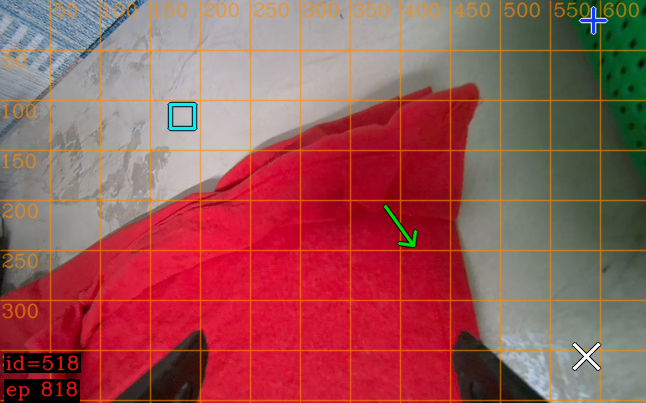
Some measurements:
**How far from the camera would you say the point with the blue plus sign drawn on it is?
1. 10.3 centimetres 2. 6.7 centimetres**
1.

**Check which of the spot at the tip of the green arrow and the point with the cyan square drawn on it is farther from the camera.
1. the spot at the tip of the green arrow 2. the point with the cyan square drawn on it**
2.

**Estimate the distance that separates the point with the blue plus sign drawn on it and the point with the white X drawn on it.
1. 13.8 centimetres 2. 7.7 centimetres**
1.

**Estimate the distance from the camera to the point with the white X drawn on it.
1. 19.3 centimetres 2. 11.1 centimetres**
2.

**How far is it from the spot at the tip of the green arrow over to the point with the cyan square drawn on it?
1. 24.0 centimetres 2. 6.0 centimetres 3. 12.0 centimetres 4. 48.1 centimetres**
1.

